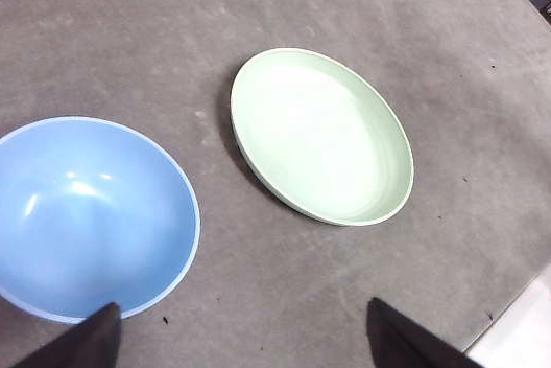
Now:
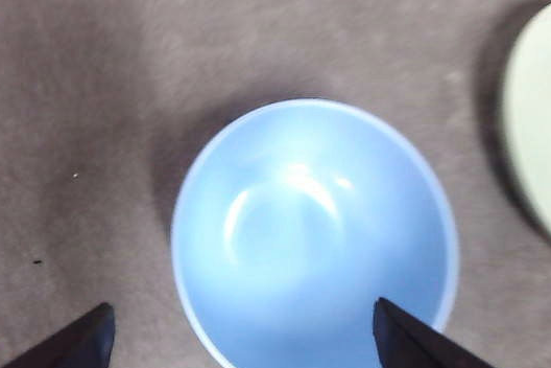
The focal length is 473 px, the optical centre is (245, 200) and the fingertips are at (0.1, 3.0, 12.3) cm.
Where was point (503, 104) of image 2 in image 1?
[233, 124]
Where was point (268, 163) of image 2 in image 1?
[51, 173]
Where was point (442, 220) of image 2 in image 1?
[190, 197]
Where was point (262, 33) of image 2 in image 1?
[40, 97]
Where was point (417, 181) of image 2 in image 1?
[170, 174]
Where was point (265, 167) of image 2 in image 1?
[49, 176]
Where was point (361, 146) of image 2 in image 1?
[124, 152]
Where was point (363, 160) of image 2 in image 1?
[129, 162]
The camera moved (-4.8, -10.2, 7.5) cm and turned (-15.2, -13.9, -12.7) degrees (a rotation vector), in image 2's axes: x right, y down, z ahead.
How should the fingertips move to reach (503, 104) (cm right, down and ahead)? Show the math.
Match in image 1: (233, 124)
Lens distortion: small
Without the rotation = (233, 124) rotated by (15.2, 13.9, 12.7) degrees = (387, -5)
Shift in x = 387 − 503 = -116 px
Pixels from centre = 387 − 245 = 142 px
Depth = (focal length × move right − pixels from centre × move ahead) / shift = (473 × (-4.8) − 142 × 7.5) / (-116) = (-2270.4 − 1065) / (-116) = -3335.4 / (-116) = 28.8 cm
Right of the camera ≈ 15.6 cm
Down from the camera ≈ -5.8 cm
Offset = (right, down, depth) − fingertips = (15.6, -5.8, 28.8) − (0.1, 3.0, 12.3) = (15.5, -8.8, 16.5) cm
Would the fingertips close on that exact spot? no
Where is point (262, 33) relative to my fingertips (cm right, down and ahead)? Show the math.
Match in image 1: (40, 97)
Lens distortion: small
Without the rotation = (40, 97) rotated by (15.2, 13.9, 12.7) degrees = (193, -66)
Shift in y = -66 − 33 = -99 px
Pixels from centre = -66 − 200 = -266 px
Depth = (focal length × move down − pixels from centre × move ahead) / shift = (473 × (-10.2) − (-266) × 7.5) / (-99) = (-4824.6 − (-1995)) / (-99) = -2829.6 / (-99) = 28.6 cm
Right of the camera = (x − centre x) × depth / focal length = (262 − 245) × 28.6 / 473 = 1.0 cm
Down from the camera = (y − centre y) × depth / focal length = (33 − 200) × 28.6 / 473 = -10.1 cm
Offset = (right, down, depth) − fingertips = (1.0, -10.1, 28.6) − (0.1, 3.0, 12.3) = (0.9, -13.1, 16.3) cm
Would the fingertips close on that exact spot? no
